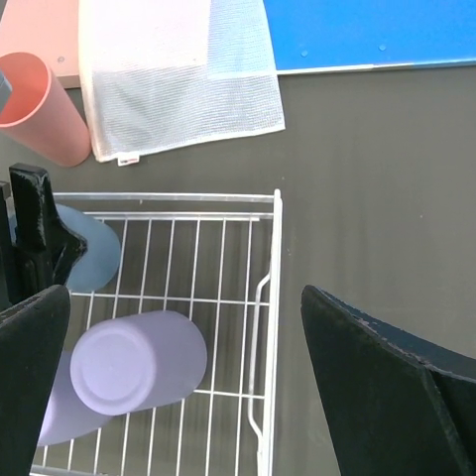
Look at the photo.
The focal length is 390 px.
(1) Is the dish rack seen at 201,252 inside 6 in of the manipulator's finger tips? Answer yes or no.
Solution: no
